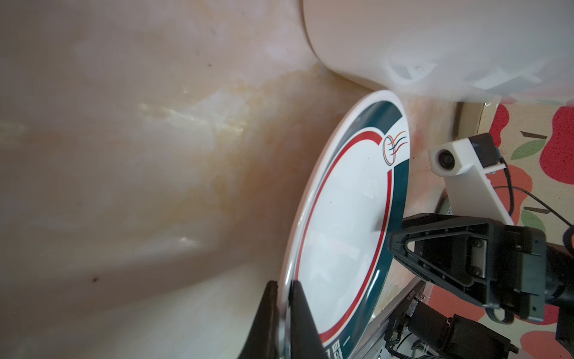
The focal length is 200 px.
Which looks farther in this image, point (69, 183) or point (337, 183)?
point (337, 183)

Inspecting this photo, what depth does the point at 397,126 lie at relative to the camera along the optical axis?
15.0cm

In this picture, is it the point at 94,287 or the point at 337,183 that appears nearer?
the point at 94,287

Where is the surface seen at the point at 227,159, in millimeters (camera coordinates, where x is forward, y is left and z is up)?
(85, 23, 7)

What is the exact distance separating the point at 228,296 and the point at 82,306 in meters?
0.059

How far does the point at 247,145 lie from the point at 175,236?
0.148 feet

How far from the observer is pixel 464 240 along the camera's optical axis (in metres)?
0.173

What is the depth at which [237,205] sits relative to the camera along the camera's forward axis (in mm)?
95

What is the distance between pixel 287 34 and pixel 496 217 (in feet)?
0.795

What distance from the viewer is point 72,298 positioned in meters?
0.064

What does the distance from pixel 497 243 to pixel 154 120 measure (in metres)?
0.249

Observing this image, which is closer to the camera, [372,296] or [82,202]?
[82,202]

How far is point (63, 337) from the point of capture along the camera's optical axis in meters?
0.065

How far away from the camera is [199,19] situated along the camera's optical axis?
0.217 feet

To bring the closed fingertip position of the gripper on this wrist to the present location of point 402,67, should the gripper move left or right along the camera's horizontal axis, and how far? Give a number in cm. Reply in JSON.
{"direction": "right", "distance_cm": 5.0}

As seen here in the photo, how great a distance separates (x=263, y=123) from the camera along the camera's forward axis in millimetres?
91

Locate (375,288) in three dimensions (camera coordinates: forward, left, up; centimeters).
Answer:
(20.5, -9.6, -10.8)

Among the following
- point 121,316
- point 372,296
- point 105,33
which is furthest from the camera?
point 372,296

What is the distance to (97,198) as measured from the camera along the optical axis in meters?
0.061

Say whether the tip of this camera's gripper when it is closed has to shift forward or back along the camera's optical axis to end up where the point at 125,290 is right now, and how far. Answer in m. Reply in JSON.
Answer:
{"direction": "back", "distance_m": 0.020}

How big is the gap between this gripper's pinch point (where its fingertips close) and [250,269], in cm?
2.5

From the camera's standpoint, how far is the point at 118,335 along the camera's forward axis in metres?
0.076

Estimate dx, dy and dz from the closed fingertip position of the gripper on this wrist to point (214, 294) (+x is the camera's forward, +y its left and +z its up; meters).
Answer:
(0.006, 0.033, -0.005)

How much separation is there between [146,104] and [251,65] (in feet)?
0.133

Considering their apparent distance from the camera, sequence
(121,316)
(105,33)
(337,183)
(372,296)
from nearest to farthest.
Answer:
(105,33)
(121,316)
(337,183)
(372,296)

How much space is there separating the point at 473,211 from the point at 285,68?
23.6 centimetres

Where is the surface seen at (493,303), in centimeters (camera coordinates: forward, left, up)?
(16.0, -16.9, -9.5)
